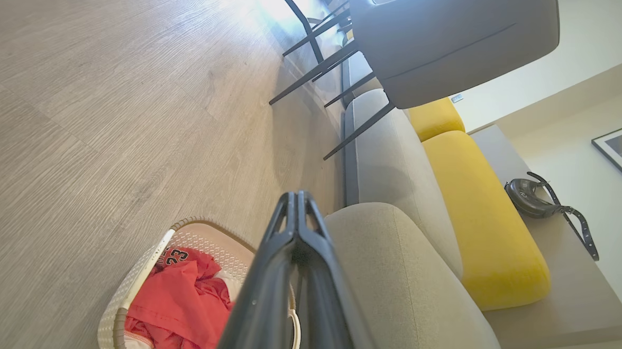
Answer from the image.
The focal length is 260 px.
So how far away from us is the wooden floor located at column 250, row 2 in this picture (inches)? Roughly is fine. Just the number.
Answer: 53
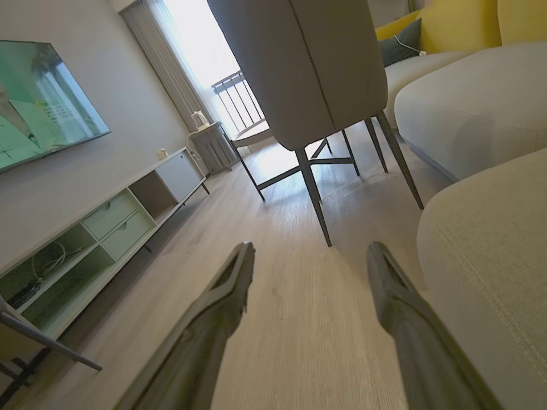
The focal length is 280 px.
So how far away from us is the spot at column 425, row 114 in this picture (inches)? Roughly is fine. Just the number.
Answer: 39
